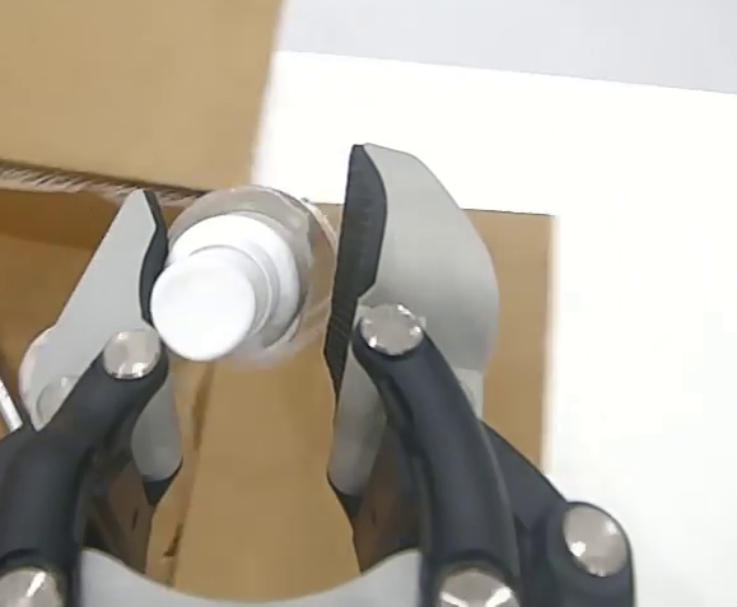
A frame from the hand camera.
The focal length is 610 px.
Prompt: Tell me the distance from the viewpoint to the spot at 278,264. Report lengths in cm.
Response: It's 10.3 cm away.

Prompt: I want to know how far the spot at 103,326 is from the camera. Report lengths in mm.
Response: Around 90 mm.

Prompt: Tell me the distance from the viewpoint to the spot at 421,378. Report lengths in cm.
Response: I'd say 8.5 cm.

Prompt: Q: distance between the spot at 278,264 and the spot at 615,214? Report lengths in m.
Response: Somewhere around 0.370 m.

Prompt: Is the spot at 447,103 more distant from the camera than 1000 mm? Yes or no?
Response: no

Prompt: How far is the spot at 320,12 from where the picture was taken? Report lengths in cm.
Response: About 109.1 cm from the camera.

